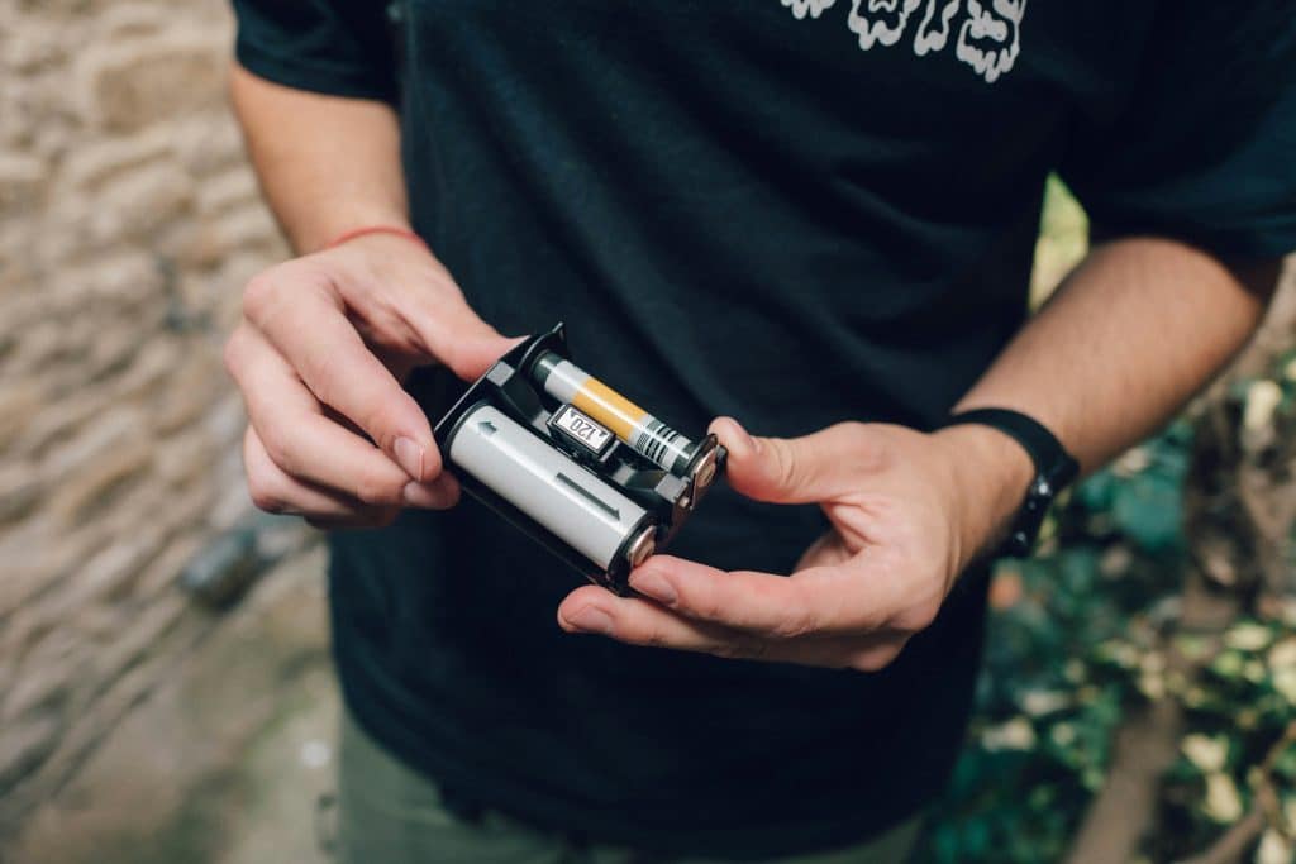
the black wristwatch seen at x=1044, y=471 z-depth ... 385 millimeters
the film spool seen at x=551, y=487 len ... 61 millimeters
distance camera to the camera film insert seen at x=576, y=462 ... 312 millimeters
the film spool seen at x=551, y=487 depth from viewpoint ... 302 millimeters
